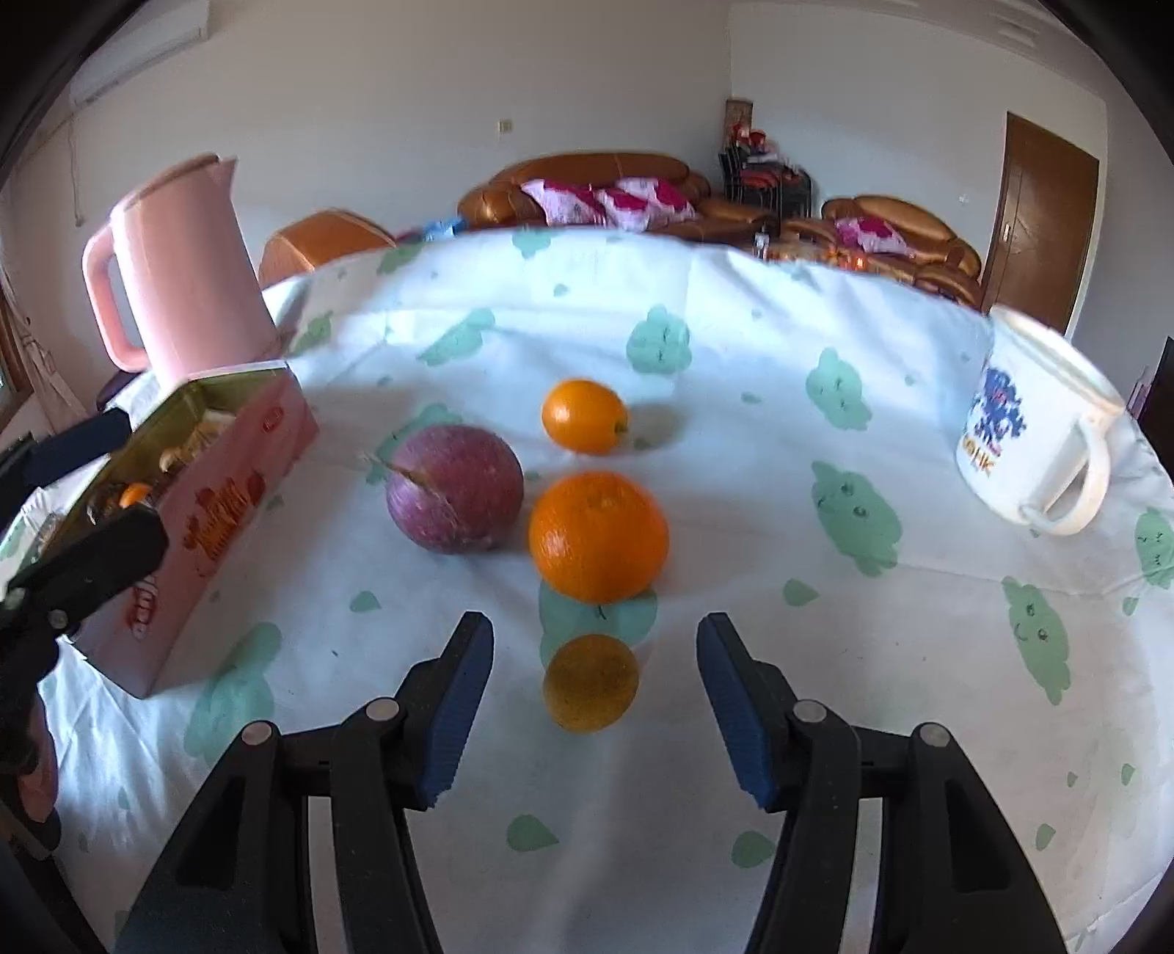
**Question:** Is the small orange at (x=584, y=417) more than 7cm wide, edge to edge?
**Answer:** No.

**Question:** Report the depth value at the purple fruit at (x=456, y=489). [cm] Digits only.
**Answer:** 14.1

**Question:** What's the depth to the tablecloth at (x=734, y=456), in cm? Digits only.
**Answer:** 20.7

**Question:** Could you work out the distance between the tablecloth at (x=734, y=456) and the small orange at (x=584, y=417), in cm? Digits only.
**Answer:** 7.4

